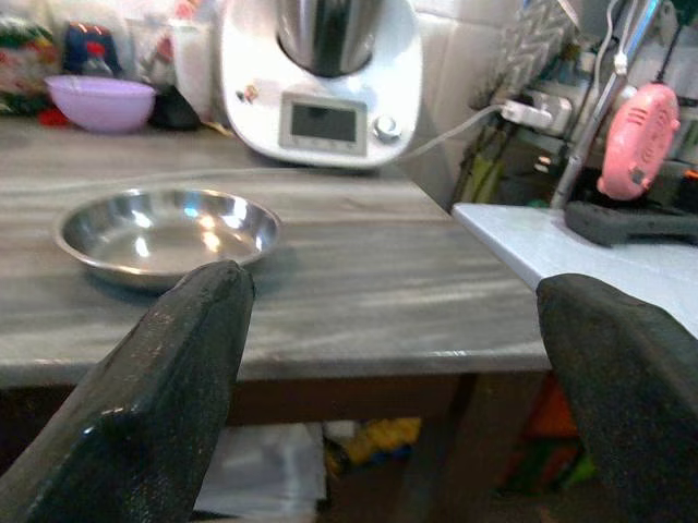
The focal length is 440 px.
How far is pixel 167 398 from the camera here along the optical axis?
6.1 centimetres

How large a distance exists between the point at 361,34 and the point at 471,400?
0.53 metres

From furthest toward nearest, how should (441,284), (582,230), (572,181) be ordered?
(572,181)
(582,230)
(441,284)

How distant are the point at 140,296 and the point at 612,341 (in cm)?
28.6

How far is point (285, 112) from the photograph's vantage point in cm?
62.0

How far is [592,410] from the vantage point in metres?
0.08

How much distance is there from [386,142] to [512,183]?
0.34 metres

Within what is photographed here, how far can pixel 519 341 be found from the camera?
311 mm

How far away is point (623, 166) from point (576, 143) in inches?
3.38

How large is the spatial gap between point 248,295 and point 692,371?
82mm

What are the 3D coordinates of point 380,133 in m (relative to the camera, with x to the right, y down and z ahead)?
(0.048, -0.171, 0.636)

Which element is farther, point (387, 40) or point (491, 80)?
point (491, 80)

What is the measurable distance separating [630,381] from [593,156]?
2.177 feet

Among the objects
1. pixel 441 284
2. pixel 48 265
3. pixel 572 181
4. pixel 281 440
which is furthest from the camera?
pixel 281 440

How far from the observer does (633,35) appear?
0.57m

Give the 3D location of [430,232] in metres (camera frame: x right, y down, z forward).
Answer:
(0.091, -0.021, 0.480)

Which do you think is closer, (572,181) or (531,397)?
(531,397)

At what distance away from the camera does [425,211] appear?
1.781 feet

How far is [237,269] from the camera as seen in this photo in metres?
0.10

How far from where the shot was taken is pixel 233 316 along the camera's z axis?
0.290ft

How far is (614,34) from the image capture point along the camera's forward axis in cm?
59.3

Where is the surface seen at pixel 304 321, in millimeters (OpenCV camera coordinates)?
(-28, 47, 295)

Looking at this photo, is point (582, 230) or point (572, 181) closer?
point (582, 230)
